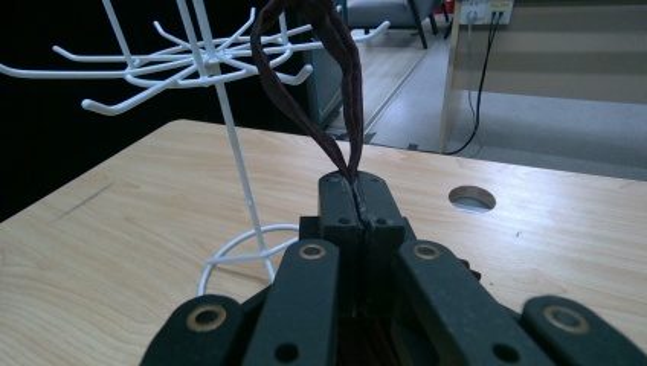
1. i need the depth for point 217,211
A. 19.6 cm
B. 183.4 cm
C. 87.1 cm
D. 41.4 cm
D. 41.4 cm
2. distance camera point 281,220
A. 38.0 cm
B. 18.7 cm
A. 38.0 cm
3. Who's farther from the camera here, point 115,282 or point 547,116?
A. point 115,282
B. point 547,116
B. point 547,116
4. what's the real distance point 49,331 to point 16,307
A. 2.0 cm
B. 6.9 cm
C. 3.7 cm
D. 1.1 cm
B. 6.9 cm
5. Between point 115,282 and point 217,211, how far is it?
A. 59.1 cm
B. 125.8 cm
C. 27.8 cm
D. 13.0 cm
D. 13.0 cm
